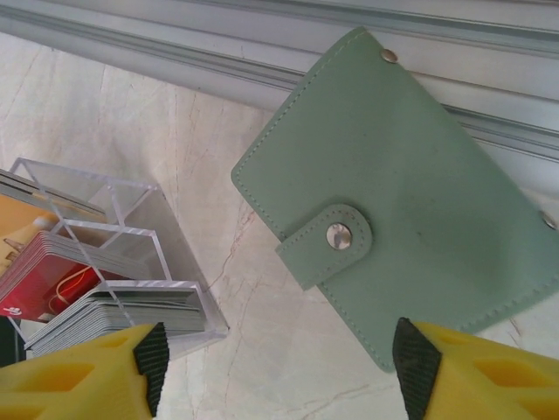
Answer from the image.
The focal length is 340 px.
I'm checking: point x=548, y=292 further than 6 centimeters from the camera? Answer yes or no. yes
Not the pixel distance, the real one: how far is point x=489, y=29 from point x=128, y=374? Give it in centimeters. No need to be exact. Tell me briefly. The 3D distance between point x=489, y=29 and point x=128, y=374 comes to 15 centimeters.
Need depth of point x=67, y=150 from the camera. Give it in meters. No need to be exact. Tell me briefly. The camera is separated from point x=67, y=150 by 0.24 meters.
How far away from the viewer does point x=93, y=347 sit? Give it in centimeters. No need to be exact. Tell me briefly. Along the camera's viewing axis, point x=93, y=347 is 8 centimeters out.
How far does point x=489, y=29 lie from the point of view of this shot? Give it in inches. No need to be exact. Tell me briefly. The distance from the camera to point x=489, y=29 is 5 inches.
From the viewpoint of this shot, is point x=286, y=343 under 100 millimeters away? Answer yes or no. no
